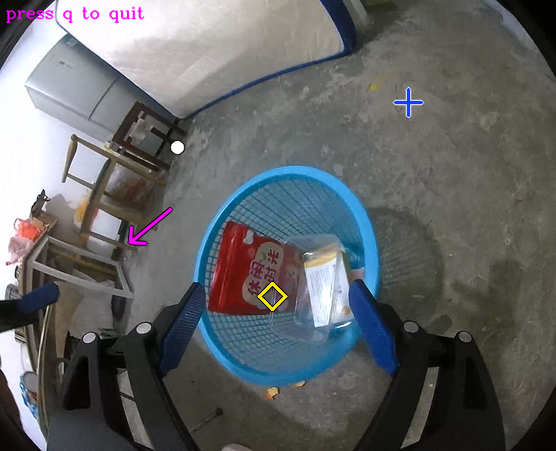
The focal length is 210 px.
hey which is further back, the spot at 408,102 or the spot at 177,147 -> spot at 177,147
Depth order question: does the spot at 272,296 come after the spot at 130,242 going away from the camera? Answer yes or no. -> No.
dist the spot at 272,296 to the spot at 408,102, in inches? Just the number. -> 21.6
